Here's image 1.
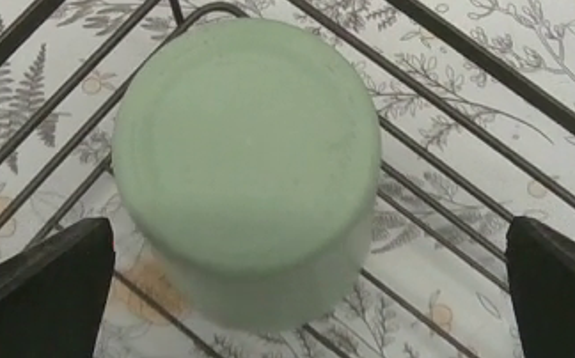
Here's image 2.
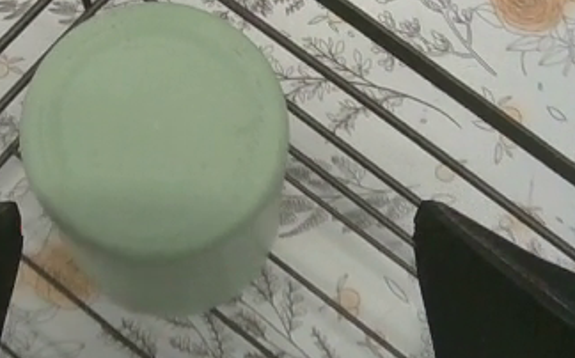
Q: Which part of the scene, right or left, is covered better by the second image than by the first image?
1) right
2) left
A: 1
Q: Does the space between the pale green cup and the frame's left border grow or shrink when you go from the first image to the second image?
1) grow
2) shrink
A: 2
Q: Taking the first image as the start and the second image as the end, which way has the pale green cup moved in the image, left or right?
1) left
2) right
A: 1
